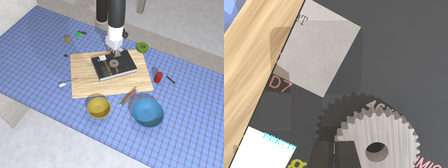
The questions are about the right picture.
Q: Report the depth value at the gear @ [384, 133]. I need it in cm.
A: 13.0 cm
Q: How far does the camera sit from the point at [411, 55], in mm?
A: 127 mm
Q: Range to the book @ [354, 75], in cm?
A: 13.0 cm
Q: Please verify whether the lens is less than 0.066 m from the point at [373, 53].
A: Nope
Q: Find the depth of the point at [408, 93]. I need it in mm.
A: 134 mm
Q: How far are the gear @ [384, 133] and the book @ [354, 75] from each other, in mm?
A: 38 mm
